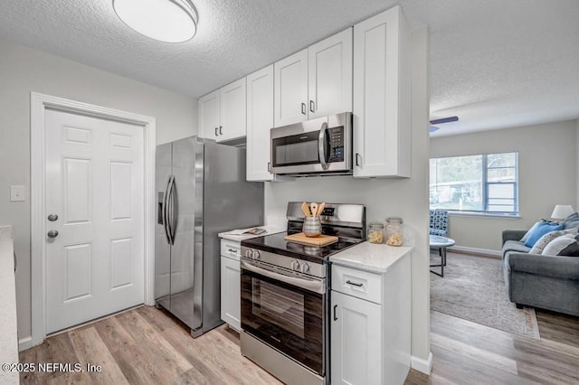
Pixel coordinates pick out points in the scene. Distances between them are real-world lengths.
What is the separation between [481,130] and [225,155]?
5.31 m

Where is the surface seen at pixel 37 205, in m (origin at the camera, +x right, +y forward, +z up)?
(-2.14, 2.17, -0.11)

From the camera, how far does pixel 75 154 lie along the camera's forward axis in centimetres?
244

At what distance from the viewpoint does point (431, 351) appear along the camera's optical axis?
211cm

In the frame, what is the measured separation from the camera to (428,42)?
1.87 m

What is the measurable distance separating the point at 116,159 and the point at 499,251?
654 cm

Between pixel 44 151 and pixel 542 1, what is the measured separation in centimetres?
389

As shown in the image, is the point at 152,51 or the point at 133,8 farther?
the point at 152,51

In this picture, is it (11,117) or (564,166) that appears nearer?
(11,117)

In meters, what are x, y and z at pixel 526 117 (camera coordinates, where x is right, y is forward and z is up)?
(3.94, 4.25, 1.24)

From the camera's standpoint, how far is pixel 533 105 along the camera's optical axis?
3596mm

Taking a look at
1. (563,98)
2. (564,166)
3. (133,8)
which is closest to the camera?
(133,8)

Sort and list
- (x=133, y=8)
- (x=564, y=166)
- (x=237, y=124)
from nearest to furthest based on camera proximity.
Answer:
(x=133, y=8)
(x=237, y=124)
(x=564, y=166)

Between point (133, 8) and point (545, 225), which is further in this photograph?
point (545, 225)

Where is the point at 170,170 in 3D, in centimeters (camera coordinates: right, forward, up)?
(-120, 258, 22)

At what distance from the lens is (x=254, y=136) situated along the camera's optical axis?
2504mm

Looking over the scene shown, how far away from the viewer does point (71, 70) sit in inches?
92.4

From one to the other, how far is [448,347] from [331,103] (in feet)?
7.36

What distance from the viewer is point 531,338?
7.50 ft

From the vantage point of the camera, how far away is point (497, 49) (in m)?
2.17

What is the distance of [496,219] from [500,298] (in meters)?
2.65

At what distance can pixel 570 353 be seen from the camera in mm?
2078

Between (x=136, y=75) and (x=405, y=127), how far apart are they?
2.64 metres
